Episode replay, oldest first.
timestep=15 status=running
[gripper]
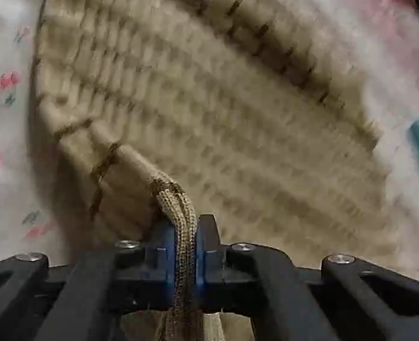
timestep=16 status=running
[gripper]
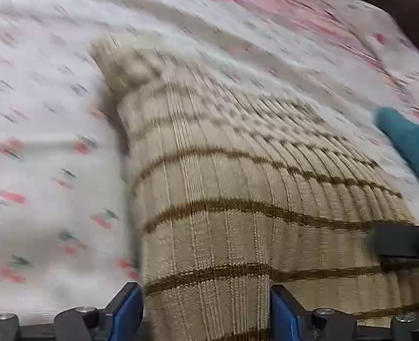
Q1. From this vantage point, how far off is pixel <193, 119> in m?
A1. 0.181 metres

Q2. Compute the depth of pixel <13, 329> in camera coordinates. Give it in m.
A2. 0.079 metres

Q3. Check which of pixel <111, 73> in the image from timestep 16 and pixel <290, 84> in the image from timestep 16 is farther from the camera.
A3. Pixel <290, 84> in the image from timestep 16

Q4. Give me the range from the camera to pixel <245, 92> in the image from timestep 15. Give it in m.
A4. 0.330 metres

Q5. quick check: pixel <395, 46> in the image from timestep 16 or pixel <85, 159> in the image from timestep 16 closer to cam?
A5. Pixel <85, 159> in the image from timestep 16

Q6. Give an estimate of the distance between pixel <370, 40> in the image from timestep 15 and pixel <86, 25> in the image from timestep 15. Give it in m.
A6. 0.718 metres

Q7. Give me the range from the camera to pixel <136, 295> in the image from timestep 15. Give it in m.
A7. 0.103 metres

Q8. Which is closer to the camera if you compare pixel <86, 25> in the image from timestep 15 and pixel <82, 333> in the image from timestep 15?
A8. Pixel <82, 333> in the image from timestep 15

